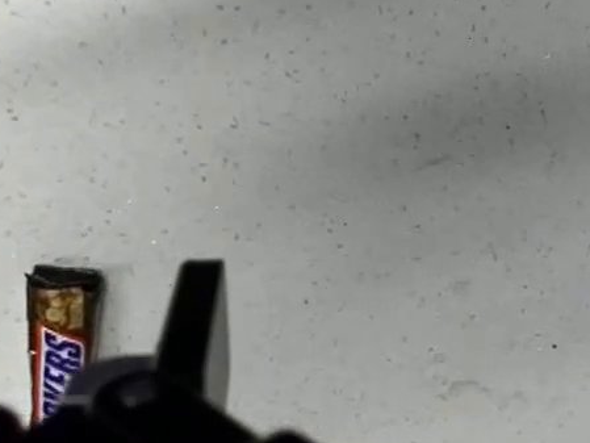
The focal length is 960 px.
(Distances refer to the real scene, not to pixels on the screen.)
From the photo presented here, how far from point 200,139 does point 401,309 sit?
13.9 cm

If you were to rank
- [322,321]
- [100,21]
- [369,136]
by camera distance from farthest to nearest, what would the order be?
[322,321]
[369,136]
[100,21]

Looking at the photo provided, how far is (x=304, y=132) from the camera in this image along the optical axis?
45.5 cm

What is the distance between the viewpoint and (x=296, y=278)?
48.5cm

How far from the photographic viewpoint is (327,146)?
46.0cm

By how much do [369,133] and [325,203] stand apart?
41 mm

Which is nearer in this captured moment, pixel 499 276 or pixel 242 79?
pixel 242 79

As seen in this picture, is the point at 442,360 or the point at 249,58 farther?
the point at 442,360

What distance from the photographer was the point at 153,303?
480 mm

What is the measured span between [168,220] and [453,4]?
169mm

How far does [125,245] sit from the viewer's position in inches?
18.35

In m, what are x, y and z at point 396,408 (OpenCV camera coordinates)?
(0.055, 0.101, 0.523)

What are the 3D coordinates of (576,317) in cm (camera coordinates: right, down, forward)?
(15.1, 5.1, 51.5)

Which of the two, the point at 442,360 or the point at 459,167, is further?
the point at 442,360

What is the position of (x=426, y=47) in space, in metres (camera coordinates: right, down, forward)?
(0.062, -0.082, 0.447)

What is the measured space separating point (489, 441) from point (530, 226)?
0.424 ft

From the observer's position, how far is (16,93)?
431 mm

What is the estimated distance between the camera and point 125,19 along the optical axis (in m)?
0.424

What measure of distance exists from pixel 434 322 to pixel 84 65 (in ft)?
0.726

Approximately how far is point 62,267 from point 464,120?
0.680 feet

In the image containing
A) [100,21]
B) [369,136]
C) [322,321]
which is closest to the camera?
[100,21]

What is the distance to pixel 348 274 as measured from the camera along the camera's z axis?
487 millimetres

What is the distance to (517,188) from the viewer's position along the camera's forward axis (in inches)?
18.94
